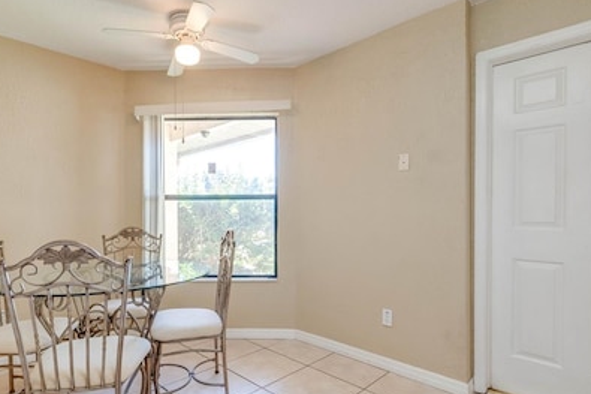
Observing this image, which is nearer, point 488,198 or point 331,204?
point 488,198

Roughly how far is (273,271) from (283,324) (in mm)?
473

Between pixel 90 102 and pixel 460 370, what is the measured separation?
343cm

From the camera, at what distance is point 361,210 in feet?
9.03

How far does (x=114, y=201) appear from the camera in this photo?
3102mm

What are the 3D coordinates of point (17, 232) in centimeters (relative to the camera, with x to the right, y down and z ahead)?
(-209, 27, 249)

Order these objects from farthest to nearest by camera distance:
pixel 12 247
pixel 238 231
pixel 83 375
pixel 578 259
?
pixel 238 231 → pixel 12 247 → pixel 578 259 → pixel 83 375

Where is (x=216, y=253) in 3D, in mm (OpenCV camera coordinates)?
(-758, 540, 3260)

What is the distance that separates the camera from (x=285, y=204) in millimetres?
3219

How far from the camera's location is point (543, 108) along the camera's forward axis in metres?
2.18

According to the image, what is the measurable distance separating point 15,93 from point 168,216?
1483mm

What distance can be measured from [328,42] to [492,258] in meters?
1.90

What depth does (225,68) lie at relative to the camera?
3.19 meters

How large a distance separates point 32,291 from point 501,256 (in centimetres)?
251

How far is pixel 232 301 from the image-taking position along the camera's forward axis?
10.3 ft

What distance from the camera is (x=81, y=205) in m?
2.88

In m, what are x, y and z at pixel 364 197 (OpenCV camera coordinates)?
(0.49, 0.01, 2.74)

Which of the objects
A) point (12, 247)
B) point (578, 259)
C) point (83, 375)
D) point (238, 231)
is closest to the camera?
point (83, 375)

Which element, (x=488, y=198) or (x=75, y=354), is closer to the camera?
(x=75, y=354)

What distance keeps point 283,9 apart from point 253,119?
112cm

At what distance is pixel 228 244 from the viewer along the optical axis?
2.22 m

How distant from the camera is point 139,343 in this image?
66.0 inches
